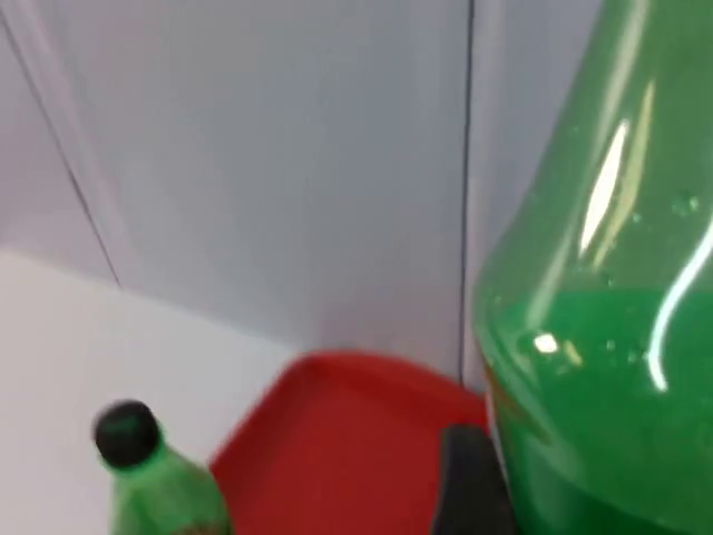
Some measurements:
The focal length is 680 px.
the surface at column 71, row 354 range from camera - 71.2 centimeters
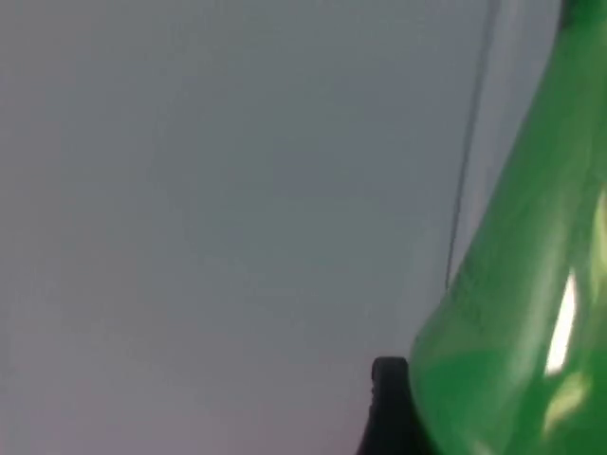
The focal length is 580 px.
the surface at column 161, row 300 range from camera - 40.1 centimeters
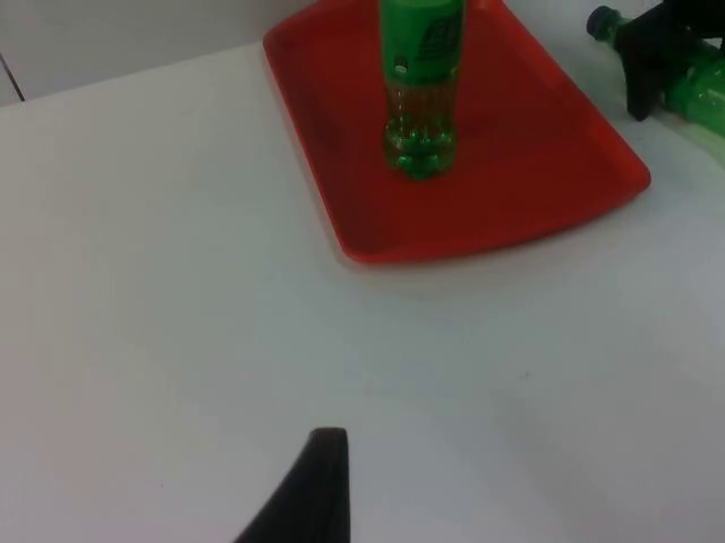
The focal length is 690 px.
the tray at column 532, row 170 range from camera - 58.5 centimeters
